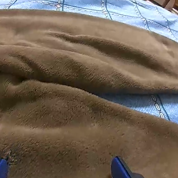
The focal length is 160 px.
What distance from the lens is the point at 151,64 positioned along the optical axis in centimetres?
24.9

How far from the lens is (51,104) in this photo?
13.8 cm

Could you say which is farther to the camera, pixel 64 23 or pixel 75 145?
pixel 64 23

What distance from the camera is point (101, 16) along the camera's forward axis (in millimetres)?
381

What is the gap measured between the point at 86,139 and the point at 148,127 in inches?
2.76

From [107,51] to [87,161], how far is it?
169 mm

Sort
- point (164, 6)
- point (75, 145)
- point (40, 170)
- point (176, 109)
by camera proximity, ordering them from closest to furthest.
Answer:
1. point (40, 170)
2. point (75, 145)
3. point (176, 109)
4. point (164, 6)

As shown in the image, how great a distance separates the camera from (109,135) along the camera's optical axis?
0.139 m

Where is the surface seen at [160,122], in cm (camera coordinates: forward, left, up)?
(16.0, -8.1, -3.4)

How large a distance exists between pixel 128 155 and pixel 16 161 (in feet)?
0.325

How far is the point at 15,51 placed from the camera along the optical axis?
0.474 feet

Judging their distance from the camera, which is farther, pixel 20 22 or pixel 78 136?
pixel 20 22

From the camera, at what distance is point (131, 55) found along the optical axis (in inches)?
9.69

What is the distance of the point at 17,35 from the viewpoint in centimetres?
22.3

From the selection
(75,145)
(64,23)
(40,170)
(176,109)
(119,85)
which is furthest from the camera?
(64,23)

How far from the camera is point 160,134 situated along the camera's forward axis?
15.4 centimetres

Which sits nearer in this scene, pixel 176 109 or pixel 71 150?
pixel 71 150

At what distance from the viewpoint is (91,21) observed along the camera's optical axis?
0.309 meters

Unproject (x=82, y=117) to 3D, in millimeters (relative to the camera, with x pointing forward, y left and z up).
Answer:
(142, 6, -26)

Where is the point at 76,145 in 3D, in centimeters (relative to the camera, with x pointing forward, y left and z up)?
(12.3, 0.9, -4.7)

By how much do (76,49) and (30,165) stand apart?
0.169 meters

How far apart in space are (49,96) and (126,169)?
9.3 centimetres

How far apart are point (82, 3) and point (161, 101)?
34.3 cm
